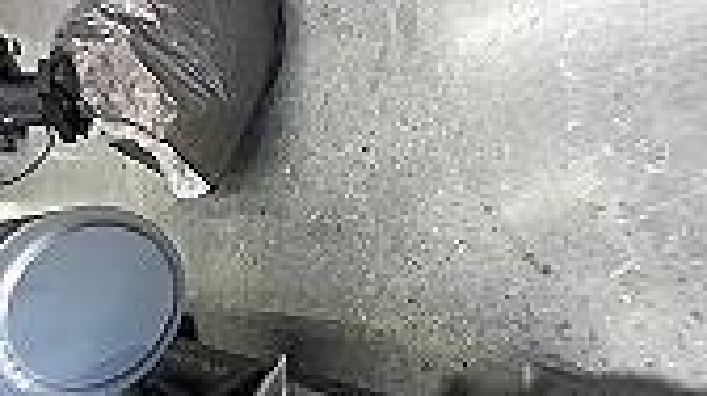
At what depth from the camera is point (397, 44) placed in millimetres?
431

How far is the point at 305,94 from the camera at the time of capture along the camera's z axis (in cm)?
51.2

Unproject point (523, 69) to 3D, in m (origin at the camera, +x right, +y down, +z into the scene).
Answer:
(0.158, -0.119, 0.351)

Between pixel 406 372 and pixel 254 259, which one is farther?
pixel 254 259

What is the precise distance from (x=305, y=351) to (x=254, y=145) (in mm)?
305

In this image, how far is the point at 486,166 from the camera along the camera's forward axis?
0.370 metres

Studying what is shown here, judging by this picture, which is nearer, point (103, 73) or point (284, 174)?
point (103, 73)

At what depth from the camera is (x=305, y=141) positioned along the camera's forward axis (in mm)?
512

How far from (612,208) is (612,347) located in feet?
0.369

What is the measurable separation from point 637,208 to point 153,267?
15.46 inches

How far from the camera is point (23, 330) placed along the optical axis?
253mm

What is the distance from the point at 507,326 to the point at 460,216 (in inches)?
4.38

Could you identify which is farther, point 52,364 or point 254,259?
point 254,259

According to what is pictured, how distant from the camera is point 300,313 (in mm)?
515

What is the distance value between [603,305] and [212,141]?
16.80 inches

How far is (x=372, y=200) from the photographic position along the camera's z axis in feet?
1.469

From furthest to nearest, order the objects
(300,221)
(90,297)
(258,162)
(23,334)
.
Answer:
(258,162) > (300,221) > (90,297) > (23,334)

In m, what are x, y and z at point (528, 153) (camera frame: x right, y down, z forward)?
(0.160, -0.040, 0.348)

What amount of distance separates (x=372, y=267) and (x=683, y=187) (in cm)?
29.1

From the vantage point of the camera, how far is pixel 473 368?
377 millimetres

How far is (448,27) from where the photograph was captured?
39.6 centimetres

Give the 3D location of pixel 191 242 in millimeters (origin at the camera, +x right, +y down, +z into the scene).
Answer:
(-288, 80, 678)

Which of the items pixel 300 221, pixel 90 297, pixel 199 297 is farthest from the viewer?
pixel 199 297
